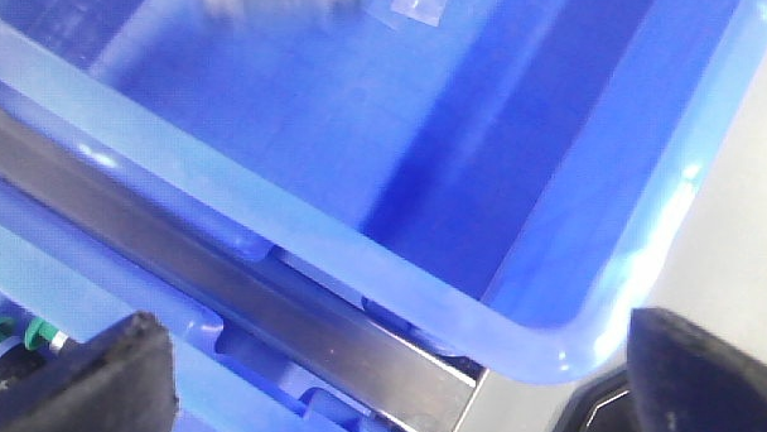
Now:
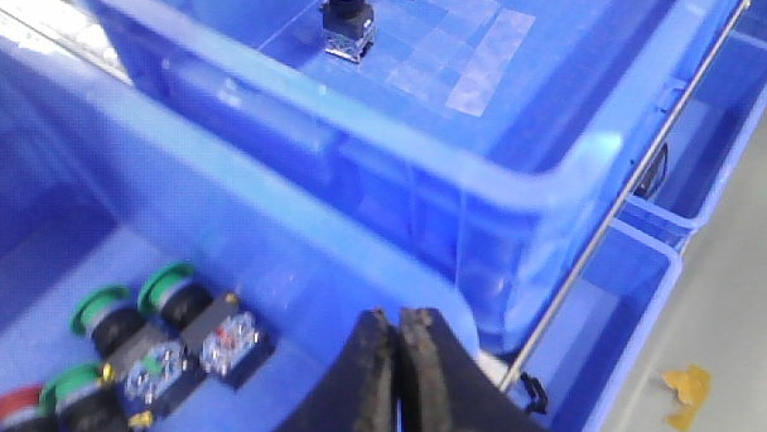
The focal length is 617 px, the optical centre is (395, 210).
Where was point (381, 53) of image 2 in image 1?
out of view
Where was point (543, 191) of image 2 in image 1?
[560, 351]
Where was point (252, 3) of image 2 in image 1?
out of view
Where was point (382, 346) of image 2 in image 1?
on the gripper
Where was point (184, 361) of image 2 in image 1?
hidden
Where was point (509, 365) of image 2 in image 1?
[475, 374]
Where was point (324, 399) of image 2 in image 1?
on the gripper
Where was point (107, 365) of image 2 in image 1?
hidden
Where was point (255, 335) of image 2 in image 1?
hidden
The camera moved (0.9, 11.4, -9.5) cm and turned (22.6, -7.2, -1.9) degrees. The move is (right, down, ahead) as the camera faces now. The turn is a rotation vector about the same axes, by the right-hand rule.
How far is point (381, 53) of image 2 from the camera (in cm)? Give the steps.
Match in image 1: out of view, so can't triangulate
Estimated depth: about 52.0 cm
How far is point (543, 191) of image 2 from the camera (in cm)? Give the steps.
Match in image 1: (560, 351)
Lens distortion: small
With the camera's turn undone = (560, 351) rotated by (-22.6, 7.2, 1.9) degrees = (681, 675)
Parallax in y = 675 - 191 = 484 px
Pixels from centre = 675 - 210 = 465 px
Depth = (focal length * move down - pixels from centre * move ahead) / parallax = (617 * 11.4 - 465 * (-9.5)) / 484 = (7033.8 - (-4417.5)) / 484 = 11451.3 / 484 = 23.7 cm
